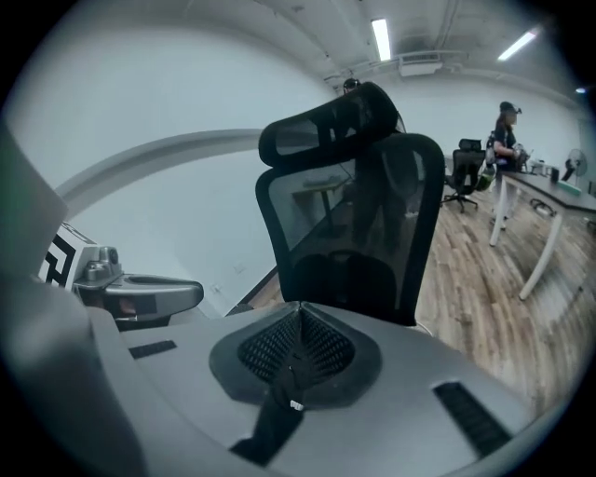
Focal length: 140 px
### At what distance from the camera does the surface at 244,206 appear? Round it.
approx. 1.19 meters

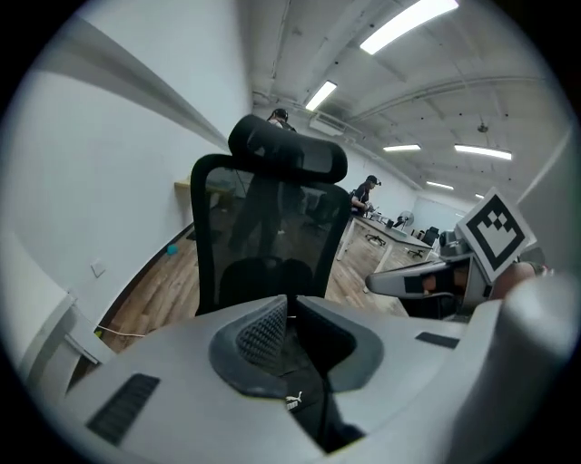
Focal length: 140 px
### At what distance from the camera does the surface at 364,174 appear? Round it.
approx. 4.16 meters

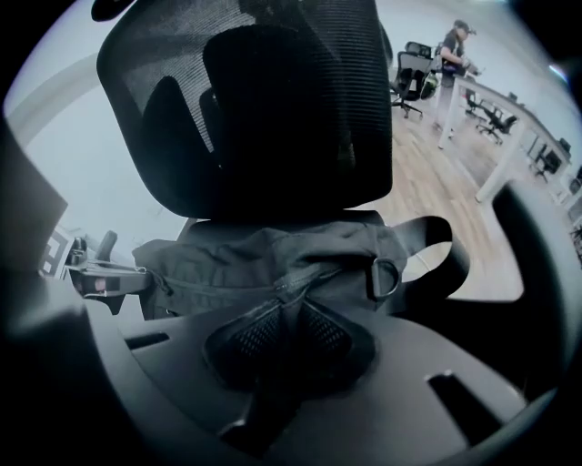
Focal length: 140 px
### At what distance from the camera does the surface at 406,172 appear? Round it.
approx. 0.80 meters

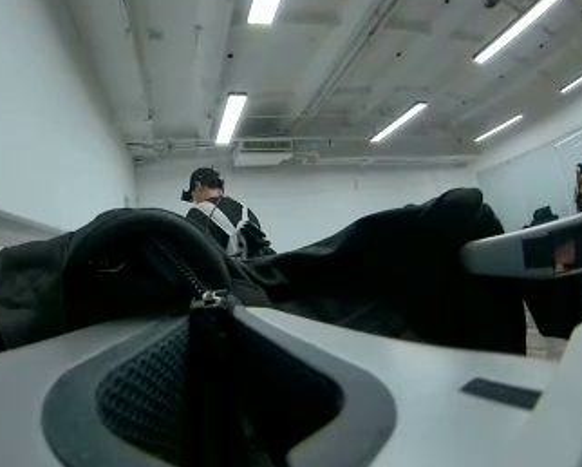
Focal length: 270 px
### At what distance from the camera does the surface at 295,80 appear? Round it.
approx. 3.12 meters

